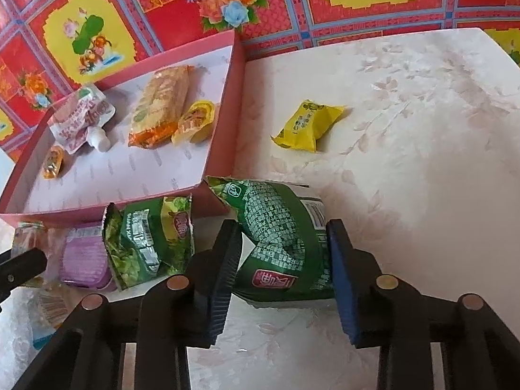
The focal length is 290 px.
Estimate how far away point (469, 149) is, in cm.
14.2
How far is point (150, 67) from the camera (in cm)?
26.8
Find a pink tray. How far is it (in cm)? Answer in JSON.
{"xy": [124, 175], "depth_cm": 20.4}
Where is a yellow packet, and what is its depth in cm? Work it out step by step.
Pixel: (311, 122)
Endpoints: (294, 114), (323, 134)
Size in the image = √((323 - 294)² + (134 - 114)²) = 35 px
Physical size ≈ 2.1 cm
Depth = focal length · physical size / size in the image = 290 · 2.1 / 35 = 17.4 cm
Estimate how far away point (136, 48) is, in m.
0.253
